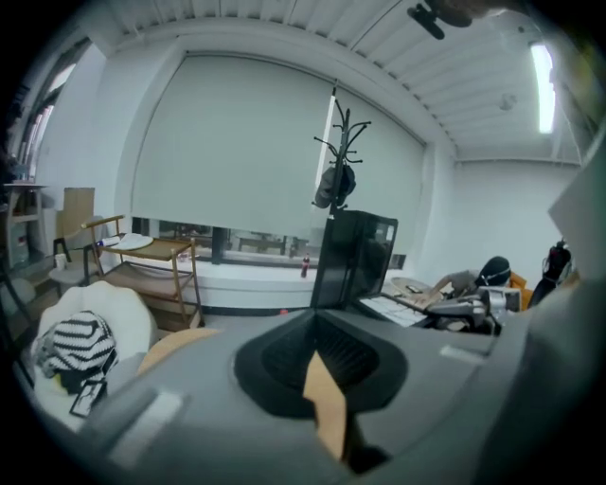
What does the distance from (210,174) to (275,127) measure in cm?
67.4

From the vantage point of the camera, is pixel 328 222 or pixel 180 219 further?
pixel 180 219

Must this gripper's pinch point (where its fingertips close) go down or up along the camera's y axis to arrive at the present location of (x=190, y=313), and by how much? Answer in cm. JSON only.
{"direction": "down", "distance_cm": 46.3}

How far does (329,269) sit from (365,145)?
53.81 inches

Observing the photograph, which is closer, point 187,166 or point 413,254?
point 187,166

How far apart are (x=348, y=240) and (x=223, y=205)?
1.00m

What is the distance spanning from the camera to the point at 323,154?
122.5 centimetres

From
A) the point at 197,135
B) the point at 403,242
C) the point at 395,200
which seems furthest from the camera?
the point at 403,242

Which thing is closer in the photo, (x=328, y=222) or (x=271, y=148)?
(x=328, y=222)

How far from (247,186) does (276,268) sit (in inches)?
31.64

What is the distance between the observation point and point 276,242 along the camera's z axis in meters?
1.36

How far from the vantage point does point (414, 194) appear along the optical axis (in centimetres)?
173.5

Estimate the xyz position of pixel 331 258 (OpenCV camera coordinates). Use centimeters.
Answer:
(19.1, 13.5, 107.2)

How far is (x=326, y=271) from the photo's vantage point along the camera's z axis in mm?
1117

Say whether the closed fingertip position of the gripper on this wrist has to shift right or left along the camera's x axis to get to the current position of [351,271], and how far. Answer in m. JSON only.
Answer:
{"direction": "right", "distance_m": 0.278}

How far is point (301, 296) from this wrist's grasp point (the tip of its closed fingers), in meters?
1.23

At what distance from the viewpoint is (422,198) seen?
1.77m

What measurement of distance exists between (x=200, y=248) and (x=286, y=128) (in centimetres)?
134.8

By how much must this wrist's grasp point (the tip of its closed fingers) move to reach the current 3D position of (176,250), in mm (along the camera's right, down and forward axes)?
(-667, -2, 465)

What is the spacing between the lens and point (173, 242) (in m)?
0.71

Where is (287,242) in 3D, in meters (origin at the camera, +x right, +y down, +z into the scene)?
(-0.191, 0.016, 1.391)

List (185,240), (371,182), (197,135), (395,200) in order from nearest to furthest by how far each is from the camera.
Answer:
(197,135) → (185,240) → (371,182) → (395,200)

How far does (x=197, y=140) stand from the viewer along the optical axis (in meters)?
0.85

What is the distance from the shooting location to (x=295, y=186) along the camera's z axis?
3.975 ft

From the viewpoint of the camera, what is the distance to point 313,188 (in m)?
1.27

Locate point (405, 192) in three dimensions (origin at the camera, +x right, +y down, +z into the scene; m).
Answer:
(1.339, -0.648, 1.661)

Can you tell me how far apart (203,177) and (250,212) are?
1.610ft
